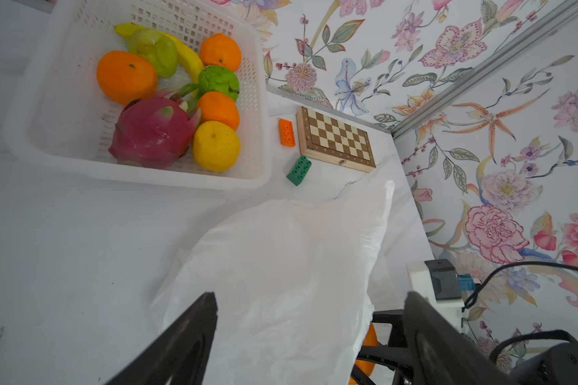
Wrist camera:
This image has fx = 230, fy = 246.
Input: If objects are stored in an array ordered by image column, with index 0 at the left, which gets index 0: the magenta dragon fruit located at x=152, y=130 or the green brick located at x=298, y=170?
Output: the magenta dragon fruit
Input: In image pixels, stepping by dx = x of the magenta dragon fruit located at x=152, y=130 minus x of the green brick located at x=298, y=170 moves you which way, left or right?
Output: left
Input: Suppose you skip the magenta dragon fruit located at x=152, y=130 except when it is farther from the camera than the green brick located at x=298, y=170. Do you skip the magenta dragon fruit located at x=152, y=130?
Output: yes
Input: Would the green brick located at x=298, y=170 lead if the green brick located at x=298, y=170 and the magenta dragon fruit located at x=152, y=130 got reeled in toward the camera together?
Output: no
